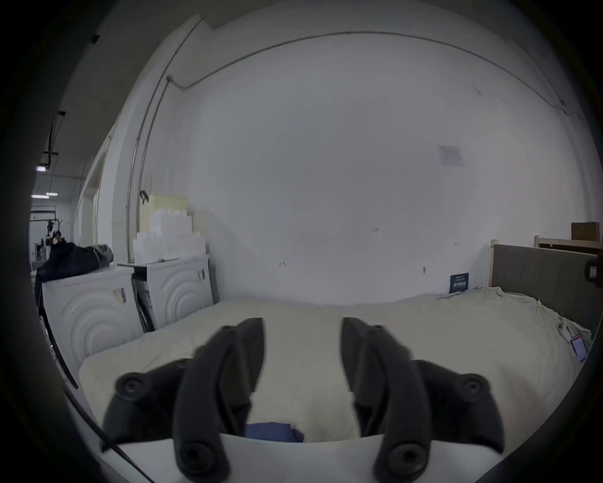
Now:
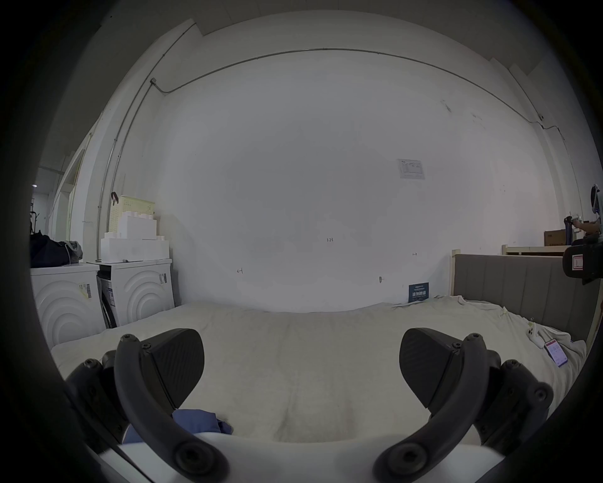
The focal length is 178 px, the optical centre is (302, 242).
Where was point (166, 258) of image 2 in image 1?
[203, 254]
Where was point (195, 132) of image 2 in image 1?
[222, 125]
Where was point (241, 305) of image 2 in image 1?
[284, 298]
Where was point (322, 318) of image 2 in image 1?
[369, 310]
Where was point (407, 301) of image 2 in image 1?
[448, 291]
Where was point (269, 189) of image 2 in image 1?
[310, 179]
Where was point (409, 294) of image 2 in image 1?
[450, 284]
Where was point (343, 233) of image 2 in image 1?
[387, 223]
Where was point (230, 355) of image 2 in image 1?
[286, 355]
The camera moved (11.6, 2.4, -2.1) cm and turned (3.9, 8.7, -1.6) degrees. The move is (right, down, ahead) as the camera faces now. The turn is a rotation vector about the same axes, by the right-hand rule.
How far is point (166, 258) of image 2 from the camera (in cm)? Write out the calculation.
In image 1: (203, 254)
Lens distortion: too large to triangulate
Depth ≈ 116.9 cm
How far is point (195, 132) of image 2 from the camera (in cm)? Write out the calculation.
In image 1: (222, 125)
Lens distortion: too large to triangulate
Depth ≈ 130.7 cm
